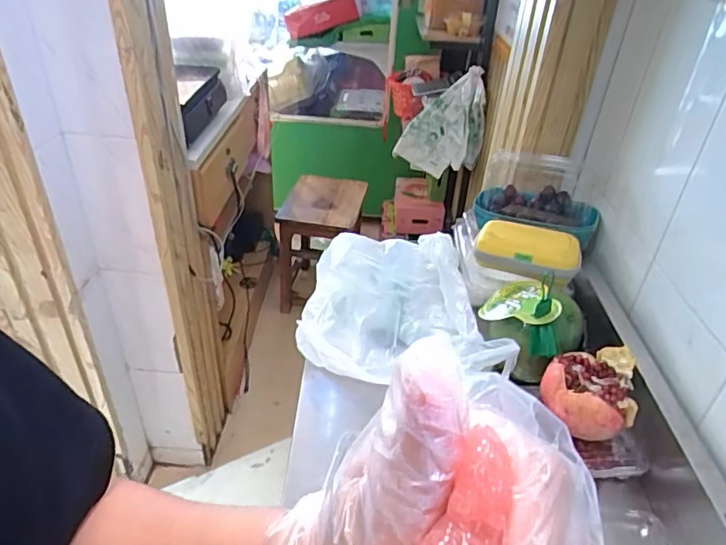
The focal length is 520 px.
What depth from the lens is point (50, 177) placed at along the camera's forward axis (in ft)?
3.289

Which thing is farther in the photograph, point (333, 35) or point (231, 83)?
point (333, 35)

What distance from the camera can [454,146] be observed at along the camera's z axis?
1.760 metres

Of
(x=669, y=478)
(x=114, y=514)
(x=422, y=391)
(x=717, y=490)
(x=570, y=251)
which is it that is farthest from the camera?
(x=570, y=251)

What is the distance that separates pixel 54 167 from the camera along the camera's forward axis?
39.08 inches

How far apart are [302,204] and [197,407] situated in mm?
831

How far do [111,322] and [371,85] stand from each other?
63.03 inches

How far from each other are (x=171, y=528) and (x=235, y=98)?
1.426m

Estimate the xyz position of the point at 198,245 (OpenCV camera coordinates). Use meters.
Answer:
(-0.393, -0.066, 1.250)

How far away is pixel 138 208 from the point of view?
1.052 metres

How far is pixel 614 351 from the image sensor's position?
632 millimetres

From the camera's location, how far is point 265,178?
2.223 meters

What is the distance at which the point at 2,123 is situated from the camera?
833 millimetres

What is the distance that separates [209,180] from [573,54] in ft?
2.776

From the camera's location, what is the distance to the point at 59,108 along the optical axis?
938 millimetres

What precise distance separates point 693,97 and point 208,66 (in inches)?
47.17

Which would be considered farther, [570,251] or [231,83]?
[231,83]

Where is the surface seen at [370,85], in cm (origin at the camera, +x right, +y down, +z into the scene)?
(3.3, -83.7, 234.2)

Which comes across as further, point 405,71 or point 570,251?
point 405,71

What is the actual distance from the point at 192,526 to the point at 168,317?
1.021 m

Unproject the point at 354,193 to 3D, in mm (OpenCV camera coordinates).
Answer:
(-30, -290, 1927)

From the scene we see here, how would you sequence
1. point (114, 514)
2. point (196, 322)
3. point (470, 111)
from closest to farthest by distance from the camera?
point (114, 514)
point (196, 322)
point (470, 111)

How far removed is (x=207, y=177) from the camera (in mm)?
1268
